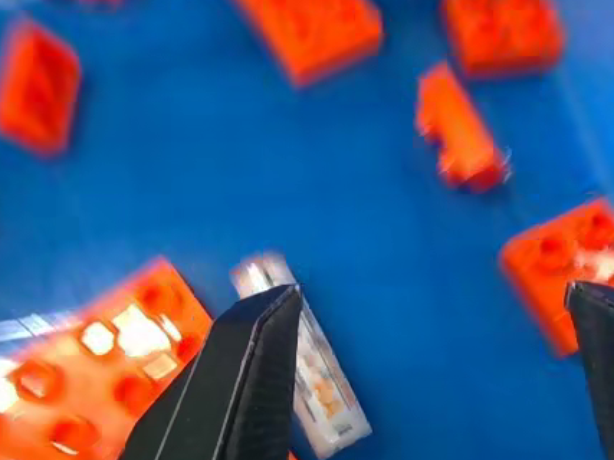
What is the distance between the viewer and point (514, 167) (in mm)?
165

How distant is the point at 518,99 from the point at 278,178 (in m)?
0.079

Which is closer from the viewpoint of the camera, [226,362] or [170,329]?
[226,362]

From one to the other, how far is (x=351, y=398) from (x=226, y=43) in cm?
11.7

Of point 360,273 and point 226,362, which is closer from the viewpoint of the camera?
point 226,362

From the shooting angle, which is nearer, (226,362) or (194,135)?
(226,362)

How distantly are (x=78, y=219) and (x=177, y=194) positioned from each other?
0.090 ft

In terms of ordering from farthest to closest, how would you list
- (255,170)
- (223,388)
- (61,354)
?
(255,170), (61,354), (223,388)

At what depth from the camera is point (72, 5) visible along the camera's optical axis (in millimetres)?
192

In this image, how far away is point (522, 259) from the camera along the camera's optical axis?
13.9 centimetres

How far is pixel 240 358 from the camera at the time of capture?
7.3cm

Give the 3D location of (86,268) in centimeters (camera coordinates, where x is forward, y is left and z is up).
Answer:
(15.4, 5.8, -1.0)

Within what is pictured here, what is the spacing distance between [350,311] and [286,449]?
0.068 metres

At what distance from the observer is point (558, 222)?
140 mm

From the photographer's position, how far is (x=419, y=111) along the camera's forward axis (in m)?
0.162

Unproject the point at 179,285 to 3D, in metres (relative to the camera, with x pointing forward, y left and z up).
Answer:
(0.139, 0.031, -0.013)

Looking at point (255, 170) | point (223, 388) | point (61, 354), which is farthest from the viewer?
point (255, 170)

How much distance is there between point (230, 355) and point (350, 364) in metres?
0.072

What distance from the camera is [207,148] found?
0.554 ft

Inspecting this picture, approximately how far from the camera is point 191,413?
2.61 inches

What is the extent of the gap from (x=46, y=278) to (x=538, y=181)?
13.9 centimetres

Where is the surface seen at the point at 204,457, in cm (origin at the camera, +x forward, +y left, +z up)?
(6.0, 1.1, -2.4)

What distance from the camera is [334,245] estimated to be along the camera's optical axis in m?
0.155
